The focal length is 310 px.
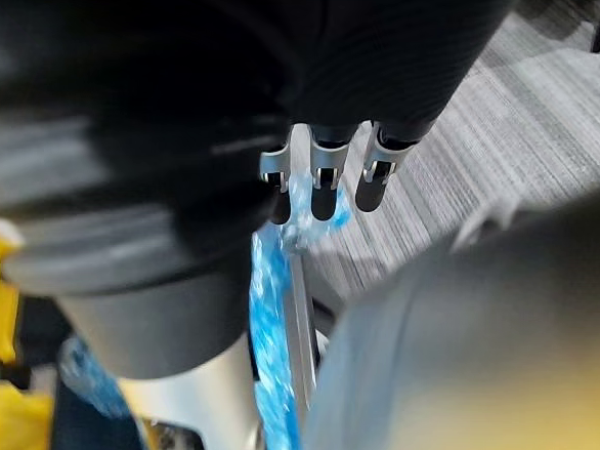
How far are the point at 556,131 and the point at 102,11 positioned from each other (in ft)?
2.481

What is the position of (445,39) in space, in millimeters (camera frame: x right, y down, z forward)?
(29, -36, 63)

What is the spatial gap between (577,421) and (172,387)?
112 millimetres

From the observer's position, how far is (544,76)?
2.084ft

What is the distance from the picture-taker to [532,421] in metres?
0.091

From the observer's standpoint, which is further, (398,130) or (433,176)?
(433,176)

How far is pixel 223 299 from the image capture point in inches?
2.33

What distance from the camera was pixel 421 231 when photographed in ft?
1.985

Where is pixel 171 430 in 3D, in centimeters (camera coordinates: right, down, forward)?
(-2.7, 4.3, 6.2)

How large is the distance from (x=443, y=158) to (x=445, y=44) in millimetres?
647

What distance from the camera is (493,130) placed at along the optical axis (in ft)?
2.067

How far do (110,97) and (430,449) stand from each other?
129 mm

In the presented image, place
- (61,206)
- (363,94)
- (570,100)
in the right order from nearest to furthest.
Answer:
(61,206)
(363,94)
(570,100)

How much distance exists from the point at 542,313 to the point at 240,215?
0.353ft

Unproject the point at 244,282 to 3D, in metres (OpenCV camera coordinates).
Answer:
(-0.012, 0.012, 0.064)

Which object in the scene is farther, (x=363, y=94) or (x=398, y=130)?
(x=398, y=130)

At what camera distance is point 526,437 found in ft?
0.294

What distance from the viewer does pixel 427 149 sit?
66.7 cm

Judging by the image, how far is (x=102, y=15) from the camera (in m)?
0.037

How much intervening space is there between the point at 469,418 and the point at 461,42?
4.27 inches

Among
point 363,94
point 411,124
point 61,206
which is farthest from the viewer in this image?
point 411,124

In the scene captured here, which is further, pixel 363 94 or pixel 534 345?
pixel 534 345

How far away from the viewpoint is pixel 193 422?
6.2 cm
